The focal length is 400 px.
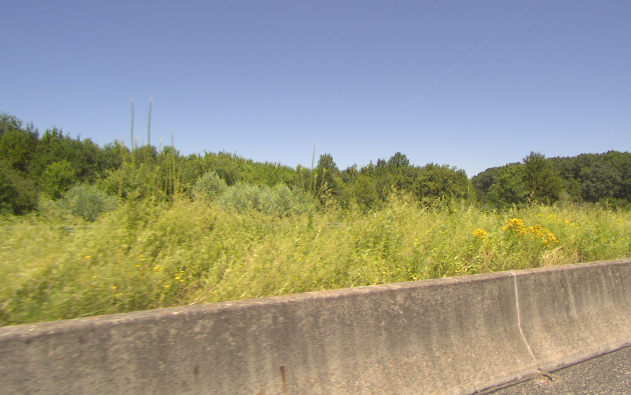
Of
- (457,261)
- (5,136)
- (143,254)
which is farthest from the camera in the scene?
(5,136)

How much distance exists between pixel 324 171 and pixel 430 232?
49.5 metres

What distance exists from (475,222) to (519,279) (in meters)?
1.91

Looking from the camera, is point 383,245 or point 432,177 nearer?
point 383,245

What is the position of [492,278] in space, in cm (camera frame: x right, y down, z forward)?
(157, 69, 348)

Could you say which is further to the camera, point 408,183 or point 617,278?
point 408,183

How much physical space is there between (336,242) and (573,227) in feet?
13.1

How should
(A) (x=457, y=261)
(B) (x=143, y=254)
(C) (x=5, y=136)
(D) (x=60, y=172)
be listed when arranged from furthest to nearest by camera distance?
(C) (x=5, y=136) → (D) (x=60, y=172) → (A) (x=457, y=261) → (B) (x=143, y=254)

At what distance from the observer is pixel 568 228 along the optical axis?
17.6 feet

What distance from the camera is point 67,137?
183 feet

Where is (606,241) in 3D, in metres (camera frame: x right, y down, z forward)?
(3.76, 0.54, 5.04)

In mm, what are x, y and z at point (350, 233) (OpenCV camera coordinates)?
(329, 329, 3757)

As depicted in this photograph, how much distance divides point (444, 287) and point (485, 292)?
0.47 metres

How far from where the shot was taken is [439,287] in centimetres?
315

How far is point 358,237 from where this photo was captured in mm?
4539

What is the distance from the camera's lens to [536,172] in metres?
67.7

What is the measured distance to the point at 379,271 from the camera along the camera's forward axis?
363 cm

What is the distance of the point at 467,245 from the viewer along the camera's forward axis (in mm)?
4325

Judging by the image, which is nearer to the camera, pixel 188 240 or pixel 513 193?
pixel 188 240

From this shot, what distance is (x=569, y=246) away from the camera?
5.01 metres

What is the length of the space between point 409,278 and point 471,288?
58 cm

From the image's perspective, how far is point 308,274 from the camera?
9.75 ft

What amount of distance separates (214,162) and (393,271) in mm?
39026
